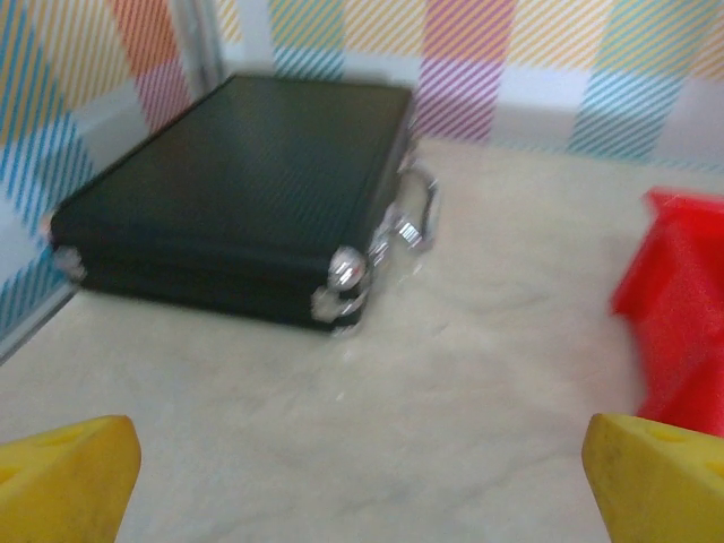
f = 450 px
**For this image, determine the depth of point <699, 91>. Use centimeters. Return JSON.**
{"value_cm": 43.6}

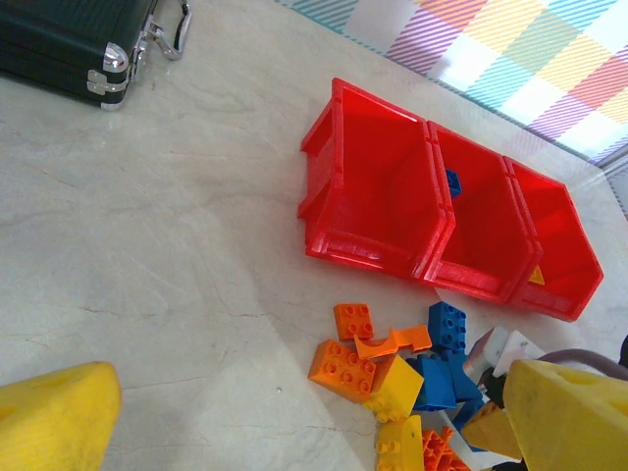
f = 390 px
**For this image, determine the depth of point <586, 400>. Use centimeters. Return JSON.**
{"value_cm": 6.9}

